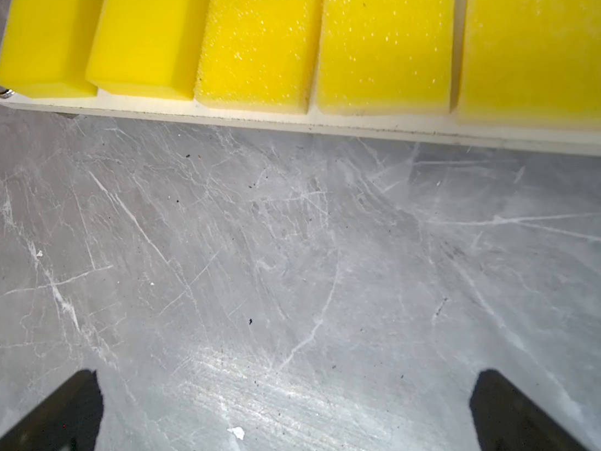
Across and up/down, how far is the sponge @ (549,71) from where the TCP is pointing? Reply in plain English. For a straight-on approach to the sponge @ (549,71), shift the end effector 4.6 in right and 2.1 in up.
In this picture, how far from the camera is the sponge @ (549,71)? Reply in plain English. The depth of the sponge @ (549,71) is 6.5 in.
